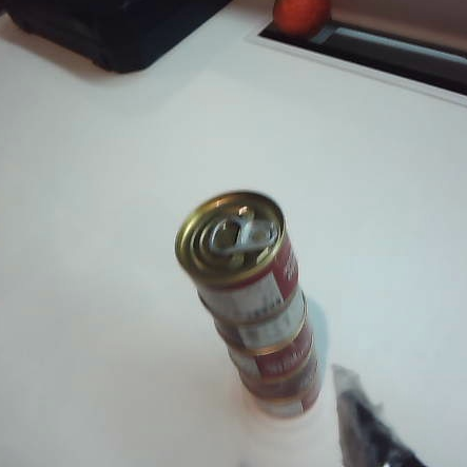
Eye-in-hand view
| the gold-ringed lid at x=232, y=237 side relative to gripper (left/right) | right |
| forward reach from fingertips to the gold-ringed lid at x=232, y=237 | 0.12 m |
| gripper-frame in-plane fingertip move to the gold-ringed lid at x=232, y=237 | 0.02 m right, 0.05 m down |
